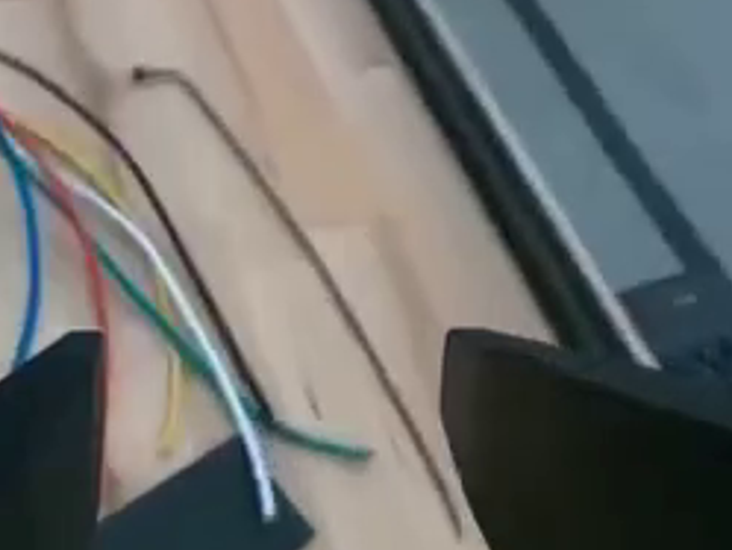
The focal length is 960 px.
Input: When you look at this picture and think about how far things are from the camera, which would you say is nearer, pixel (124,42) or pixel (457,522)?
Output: pixel (457,522)
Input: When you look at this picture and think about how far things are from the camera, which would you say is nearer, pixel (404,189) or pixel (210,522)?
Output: pixel (210,522)
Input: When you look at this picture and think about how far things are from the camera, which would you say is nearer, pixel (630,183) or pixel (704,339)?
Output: pixel (704,339)
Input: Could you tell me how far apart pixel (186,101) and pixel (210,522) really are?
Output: 22.9 cm
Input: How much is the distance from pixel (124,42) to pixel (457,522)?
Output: 30.2 cm
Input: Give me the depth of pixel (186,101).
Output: 50.1 cm
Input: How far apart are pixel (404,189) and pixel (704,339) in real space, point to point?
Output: 45.5 cm
